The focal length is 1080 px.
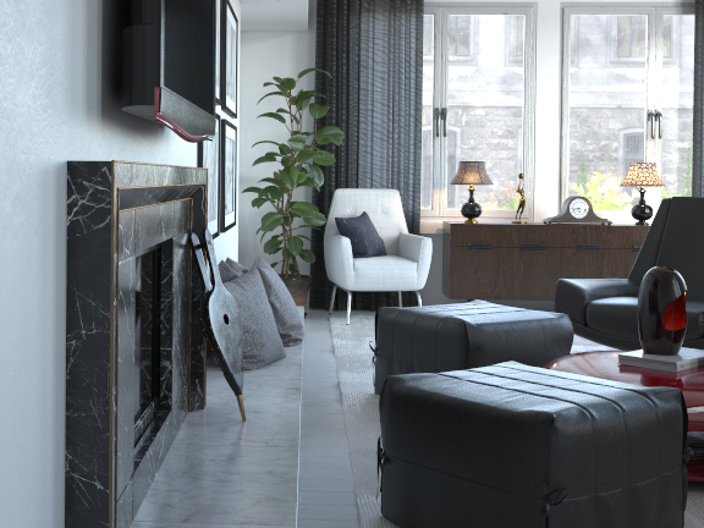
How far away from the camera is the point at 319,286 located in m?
7.35

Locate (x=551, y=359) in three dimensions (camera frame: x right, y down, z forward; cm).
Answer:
(76, 36, 427)

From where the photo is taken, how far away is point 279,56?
24.0 feet

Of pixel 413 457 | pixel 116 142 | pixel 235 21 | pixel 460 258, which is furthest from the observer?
pixel 460 258

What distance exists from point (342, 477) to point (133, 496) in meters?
1.06

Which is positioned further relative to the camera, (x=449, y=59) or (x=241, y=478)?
(x=449, y=59)

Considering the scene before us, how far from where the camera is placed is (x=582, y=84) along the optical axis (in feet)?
24.4

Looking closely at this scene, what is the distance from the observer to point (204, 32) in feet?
9.37

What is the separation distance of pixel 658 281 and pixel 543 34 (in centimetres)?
414

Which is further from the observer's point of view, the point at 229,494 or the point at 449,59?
the point at 449,59

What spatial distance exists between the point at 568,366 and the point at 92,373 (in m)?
2.20

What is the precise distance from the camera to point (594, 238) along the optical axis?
22.9ft

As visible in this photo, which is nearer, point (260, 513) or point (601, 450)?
point (260, 513)

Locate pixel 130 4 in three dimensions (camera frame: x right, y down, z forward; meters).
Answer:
(-0.45, -0.53, 2.14)

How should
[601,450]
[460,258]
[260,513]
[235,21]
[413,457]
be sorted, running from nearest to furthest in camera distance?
[260,513]
[601,450]
[413,457]
[235,21]
[460,258]

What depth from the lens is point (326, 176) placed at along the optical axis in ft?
23.9

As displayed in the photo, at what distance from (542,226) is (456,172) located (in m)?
0.77

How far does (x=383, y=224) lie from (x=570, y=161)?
1.38 m

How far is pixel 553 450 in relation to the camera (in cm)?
250

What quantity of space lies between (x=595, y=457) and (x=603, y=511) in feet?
0.43

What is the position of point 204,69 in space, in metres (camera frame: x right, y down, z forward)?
(-0.40, -0.53, 2.87)

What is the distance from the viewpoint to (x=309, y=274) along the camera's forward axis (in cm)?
743

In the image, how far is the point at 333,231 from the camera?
23.2 feet
